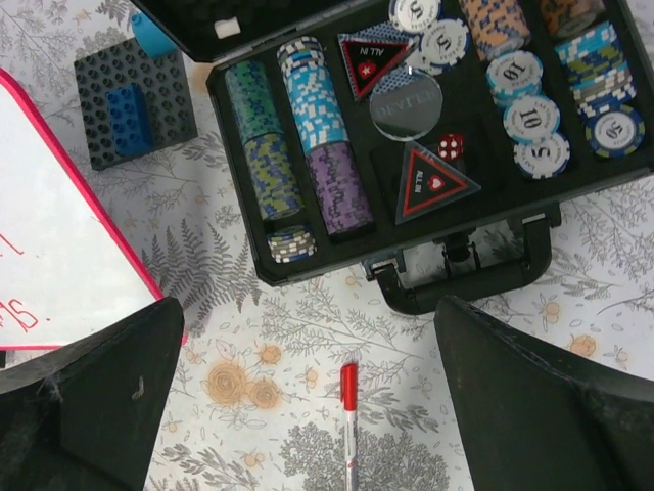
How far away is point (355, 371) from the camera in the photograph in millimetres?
406

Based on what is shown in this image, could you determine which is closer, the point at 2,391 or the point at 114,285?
the point at 2,391

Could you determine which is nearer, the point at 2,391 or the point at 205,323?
the point at 2,391

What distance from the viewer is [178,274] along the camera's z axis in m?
0.454

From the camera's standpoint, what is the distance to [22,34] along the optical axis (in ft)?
1.685

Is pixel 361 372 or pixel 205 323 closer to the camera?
pixel 361 372

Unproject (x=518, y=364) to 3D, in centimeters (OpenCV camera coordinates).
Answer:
(3.9, 2.4, 9.1)

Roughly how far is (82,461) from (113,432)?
1.3 cm

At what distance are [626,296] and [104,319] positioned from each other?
454mm

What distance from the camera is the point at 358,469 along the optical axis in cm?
40.6

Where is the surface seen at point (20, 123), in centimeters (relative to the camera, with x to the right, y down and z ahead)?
(-18.4, -7.3, 25.7)

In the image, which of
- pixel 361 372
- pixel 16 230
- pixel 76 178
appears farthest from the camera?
pixel 361 372

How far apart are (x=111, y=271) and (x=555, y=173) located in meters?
0.353

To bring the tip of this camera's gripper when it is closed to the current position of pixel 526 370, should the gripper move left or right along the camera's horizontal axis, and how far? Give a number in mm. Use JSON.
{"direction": "right", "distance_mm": 46}

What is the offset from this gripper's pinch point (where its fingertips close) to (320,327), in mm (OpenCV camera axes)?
(0, 58, 271)

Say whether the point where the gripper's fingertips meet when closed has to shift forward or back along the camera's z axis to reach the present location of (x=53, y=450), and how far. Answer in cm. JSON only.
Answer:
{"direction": "back", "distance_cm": 7.5}

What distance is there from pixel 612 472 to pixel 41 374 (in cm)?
9.5

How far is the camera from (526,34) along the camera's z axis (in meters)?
0.336

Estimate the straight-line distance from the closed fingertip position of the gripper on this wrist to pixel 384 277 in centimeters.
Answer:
23.2

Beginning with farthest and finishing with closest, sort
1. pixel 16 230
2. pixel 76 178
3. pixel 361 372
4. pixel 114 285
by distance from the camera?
pixel 361 372 > pixel 114 285 > pixel 16 230 > pixel 76 178

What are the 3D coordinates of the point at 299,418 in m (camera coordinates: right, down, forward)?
(-0.026, 0.166, 0.419)

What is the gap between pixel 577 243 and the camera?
1.242ft

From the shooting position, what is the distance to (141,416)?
0.111 meters

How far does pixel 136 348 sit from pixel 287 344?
12.82 inches

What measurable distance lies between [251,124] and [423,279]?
202 mm

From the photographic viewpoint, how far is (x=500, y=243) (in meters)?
0.384

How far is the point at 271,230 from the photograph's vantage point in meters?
0.384
